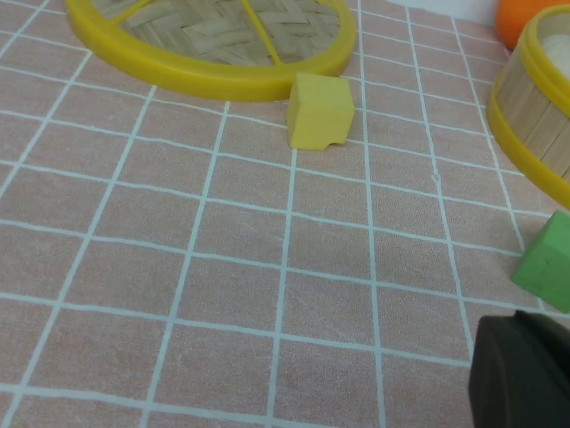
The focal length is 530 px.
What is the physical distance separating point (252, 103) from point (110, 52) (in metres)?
0.103

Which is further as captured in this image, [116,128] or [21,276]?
[116,128]

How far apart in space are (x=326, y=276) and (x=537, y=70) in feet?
0.707

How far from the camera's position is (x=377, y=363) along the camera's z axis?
0.260m

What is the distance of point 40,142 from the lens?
320 mm

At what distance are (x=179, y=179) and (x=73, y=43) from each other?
0.510 feet

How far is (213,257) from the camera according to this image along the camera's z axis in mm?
286

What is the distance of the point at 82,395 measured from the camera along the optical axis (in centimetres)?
22.3

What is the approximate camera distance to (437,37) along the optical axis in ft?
1.696

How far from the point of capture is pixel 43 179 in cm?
30.1

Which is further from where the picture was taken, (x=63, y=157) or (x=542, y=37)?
(x=542, y=37)

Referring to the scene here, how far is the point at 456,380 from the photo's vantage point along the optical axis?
0.261 m

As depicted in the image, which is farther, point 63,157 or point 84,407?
point 63,157

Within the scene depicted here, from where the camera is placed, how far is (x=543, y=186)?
377 mm

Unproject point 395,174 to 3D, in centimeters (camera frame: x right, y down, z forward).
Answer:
(7.6, -2.7, 36.3)

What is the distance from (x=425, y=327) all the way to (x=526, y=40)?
0.781 feet

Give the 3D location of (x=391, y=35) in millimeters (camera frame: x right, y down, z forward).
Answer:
(100, -167, 502)
